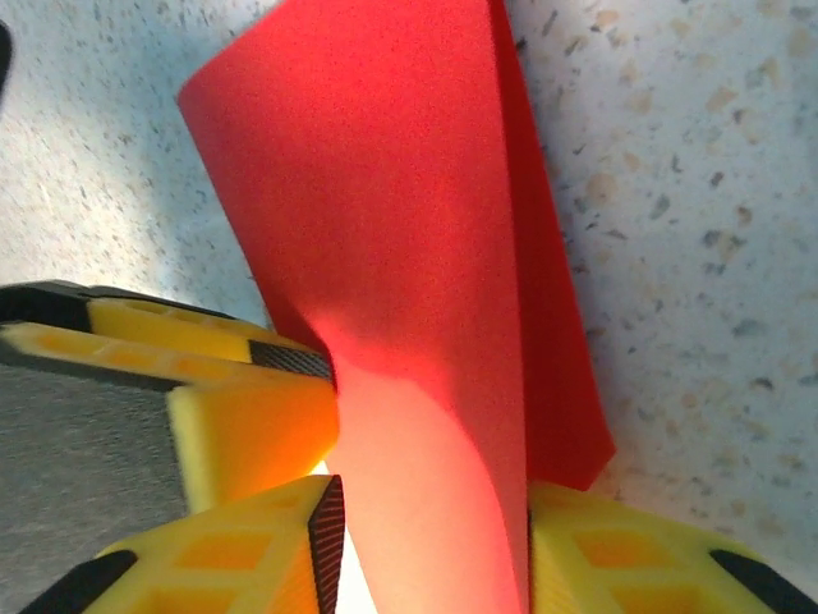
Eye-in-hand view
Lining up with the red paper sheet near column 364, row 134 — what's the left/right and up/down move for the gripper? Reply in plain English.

1.1 centimeters left and 6.0 centimeters up should do it.

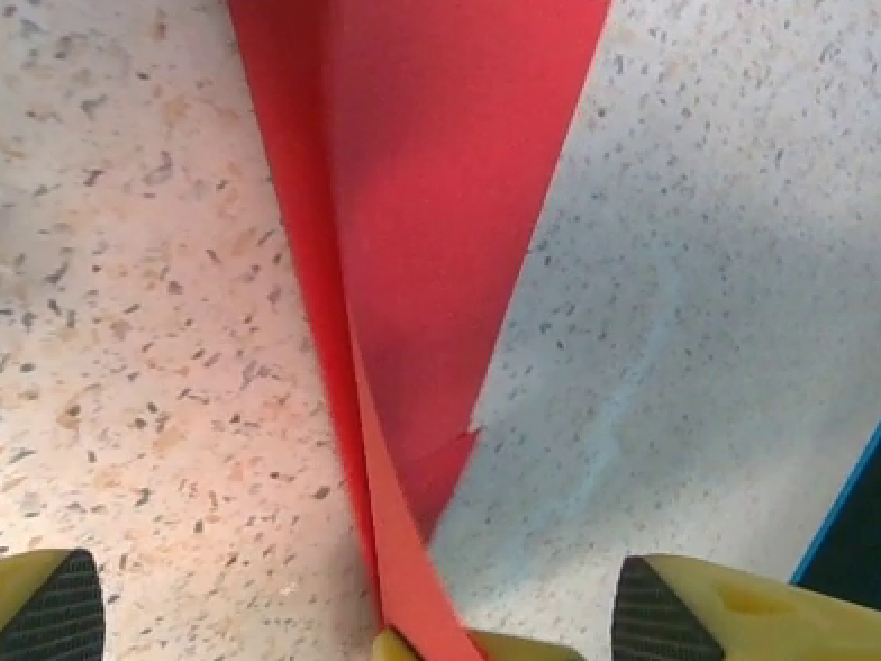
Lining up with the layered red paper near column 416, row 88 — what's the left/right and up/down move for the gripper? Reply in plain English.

0.9 centimeters right and 3.5 centimeters up should do it.

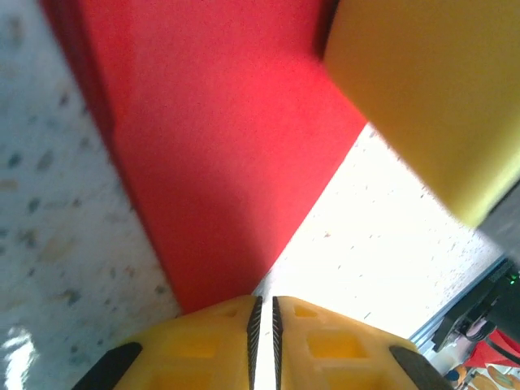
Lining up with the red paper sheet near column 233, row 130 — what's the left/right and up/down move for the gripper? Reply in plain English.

0.6 centimeters left and 5.7 centimeters up should do it.

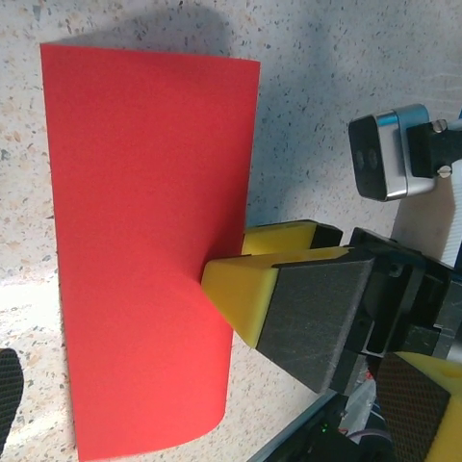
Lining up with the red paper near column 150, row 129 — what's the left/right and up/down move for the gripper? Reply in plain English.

2.0 centimeters left and 4.1 centimeters up should do it.

